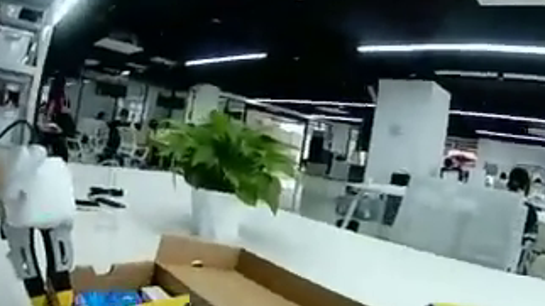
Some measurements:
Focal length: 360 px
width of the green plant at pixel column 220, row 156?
Measured across, the green plant at pixel column 220, row 156 comes to 0.184 metres.
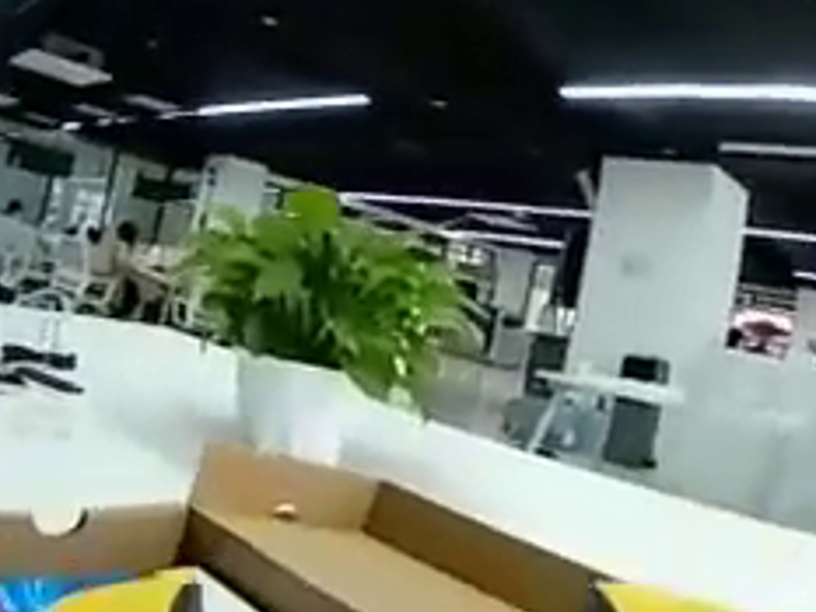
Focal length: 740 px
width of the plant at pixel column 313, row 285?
Measured across, the plant at pixel column 313, row 285 comes to 0.171 metres.
